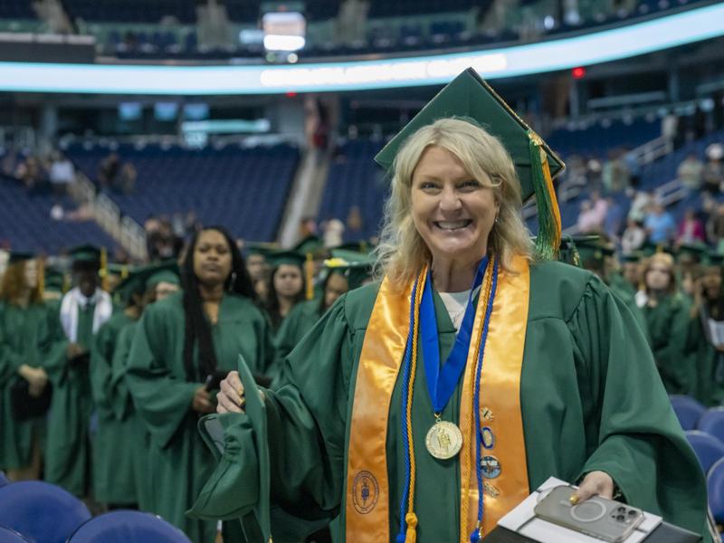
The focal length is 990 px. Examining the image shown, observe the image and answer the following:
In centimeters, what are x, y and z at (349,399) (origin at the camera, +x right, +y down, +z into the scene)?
(-3, 30, 230)

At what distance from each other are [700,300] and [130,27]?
20.8 m

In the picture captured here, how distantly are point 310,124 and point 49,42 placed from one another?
20.5 feet

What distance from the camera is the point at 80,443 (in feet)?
22.7

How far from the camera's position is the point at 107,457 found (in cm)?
615

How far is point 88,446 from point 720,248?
17.7 ft

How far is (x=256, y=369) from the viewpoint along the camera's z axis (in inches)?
189

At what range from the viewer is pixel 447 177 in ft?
7.23

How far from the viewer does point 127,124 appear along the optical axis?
25328 millimetres

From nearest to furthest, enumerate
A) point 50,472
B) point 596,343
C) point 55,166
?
1. point 596,343
2. point 50,472
3. point 55,166

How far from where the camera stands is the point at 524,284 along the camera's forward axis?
226 centimetres

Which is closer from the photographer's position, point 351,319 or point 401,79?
point 351,319

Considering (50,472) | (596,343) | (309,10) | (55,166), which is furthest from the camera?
(309,10)

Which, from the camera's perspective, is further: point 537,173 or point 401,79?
point 401,79

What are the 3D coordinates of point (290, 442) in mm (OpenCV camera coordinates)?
(-164, 395, 2293)

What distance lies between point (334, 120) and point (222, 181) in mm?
3849

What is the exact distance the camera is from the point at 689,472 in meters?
2.05

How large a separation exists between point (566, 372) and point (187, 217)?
56.5 feet

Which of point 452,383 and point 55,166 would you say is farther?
point 55,166

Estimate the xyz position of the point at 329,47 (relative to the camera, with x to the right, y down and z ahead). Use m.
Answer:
(-0.74, -5.14, 22.75)

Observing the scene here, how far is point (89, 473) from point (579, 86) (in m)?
17.6

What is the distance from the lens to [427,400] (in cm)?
221

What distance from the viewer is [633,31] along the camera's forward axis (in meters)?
19.3
